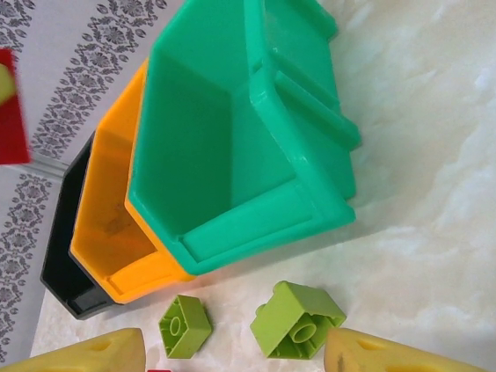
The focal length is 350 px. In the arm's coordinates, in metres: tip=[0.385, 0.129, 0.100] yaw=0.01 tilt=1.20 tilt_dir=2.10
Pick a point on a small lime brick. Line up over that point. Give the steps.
Small lime brick: pixel (290, 325)
Where the gripper would land: (403, 361)
Error right in the picture ~ -0.031 m
Error up in the picture ~ 0.016 m
Picture right, in the arm's axes = (cos(yaw), sin(yaw)) = (cos(0.01), sin(0.01)) = (1.000, 0.010)
Picture up, in the arm's axes = (-sin(yaw), cos(yaw)) = (-0.010, 1.000)
Move = error right * picture right + error up * picture up = -0.031 * (1.000, 0.010) + 0.016 * (-0.010, 1.000) = (-0.031, 0.016) m
New position = tip + move = (0.385, 0.129) + (-0.031, 0.016) = (0.354, 0.145) m
Length of the move = sqrt((-0.031)**2 + 0.016**2) = 0.035 m
Already lined up (within 0.02 m)? 0.035 >= 0.02, so no
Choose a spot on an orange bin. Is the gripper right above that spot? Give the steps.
Orange bin: pixel (138, 273)
Where the gripper would land: (403, 361)
Error right in the picture ~ -0.172 m
Error up in the picture ~ 0.076 m
Picture right, in the arm's axes = (cos(yaw), sin(yaw)) = (cos(0.01), sin(0.01)) = (1.000, 0.010)
Picture up, in the arm's axes = (-sin(yaw), cos(yaw)) = (-0.010, 1.000)
Move = error right * picture right + error up * picture up = -0.172 * (1.000, 0.010) + 0.076 * (-0.010, 1.000) = (-0.173, 0.074) m
New position = tip + move = (0.385, 0.129) + (-0.173, 0.074) = (0.212, 0.203) m
Length of the move = sqrt((-0.173)**2 + 0.074**2) = 0.188 m
Lined up (within 0.02 m)? 0.188 >= 0.02, so no
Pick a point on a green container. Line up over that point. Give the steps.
Green container: pixel (242, 173)
Where the gripper would land: (403, 361)
Error right in the picture ~ -0.089 m
Error up in the picture ~ 0.139 m
Picture right, in the arm's axes = (cos(yaw), sin(yaw)) = (cos(0.01), sin(0.01)) = (1.000, 0.010)
Picture up, in the arm's axes = (-sin(yaw), cos(yaw)) = (-0.010, 1.000)
Move = error right * picture right + error up * picture up = -0.089 * (1.000, 0.010) + 0.139 * (-0.010, 1.000) = (-0.090, 0.138) m
New position = tip + move = (0.385, 0.129) + (-0.090, 0.138) = (0.295, 0.267) m
Length of the move = sqrt((-0.090)**2 + 0.138**2) = 0.165 m
Already lined up (within 0.02 m)? 0.165 >= 0.02, so no
